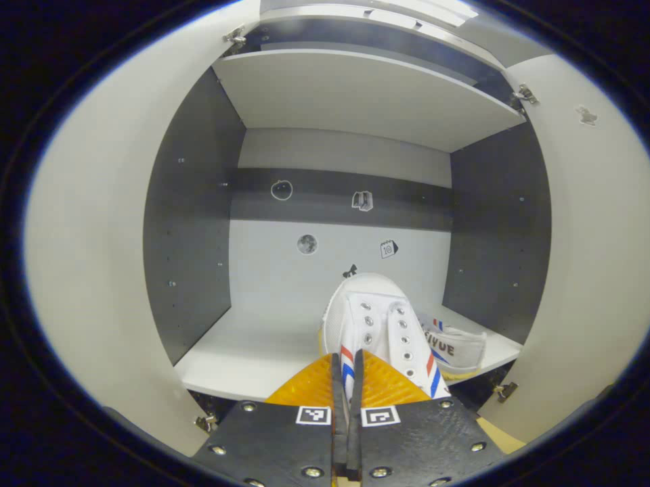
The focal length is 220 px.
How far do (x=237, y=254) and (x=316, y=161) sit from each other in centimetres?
19.4

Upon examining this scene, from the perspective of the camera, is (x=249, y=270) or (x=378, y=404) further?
(x=249, y=270)

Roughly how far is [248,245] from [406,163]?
0.948ft

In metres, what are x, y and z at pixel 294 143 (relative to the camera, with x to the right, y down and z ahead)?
(-0.049, -0.173, 0.298)

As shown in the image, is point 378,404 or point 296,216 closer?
point 378,404

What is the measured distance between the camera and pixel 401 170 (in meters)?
0.316

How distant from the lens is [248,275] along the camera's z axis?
0.306 meters

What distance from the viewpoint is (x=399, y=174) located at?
317mm

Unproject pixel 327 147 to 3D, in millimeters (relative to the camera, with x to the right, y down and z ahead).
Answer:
(1, -167, 303)

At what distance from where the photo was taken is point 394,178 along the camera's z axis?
31.7 centimetres

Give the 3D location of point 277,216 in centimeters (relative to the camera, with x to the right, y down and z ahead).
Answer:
(-6.9, -4.5, 30.4)

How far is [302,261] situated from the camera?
31.5 centimetres

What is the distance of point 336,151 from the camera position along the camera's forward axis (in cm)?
30.5

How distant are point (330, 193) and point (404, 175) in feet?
0.415

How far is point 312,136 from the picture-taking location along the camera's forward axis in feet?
0.985

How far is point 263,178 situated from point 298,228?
0.098 meters

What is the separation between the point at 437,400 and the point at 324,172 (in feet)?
1.041

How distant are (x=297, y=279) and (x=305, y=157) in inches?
8.19

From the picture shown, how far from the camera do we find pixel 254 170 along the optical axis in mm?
292

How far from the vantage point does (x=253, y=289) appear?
1.009 ft

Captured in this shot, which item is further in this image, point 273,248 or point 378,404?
point 273,248
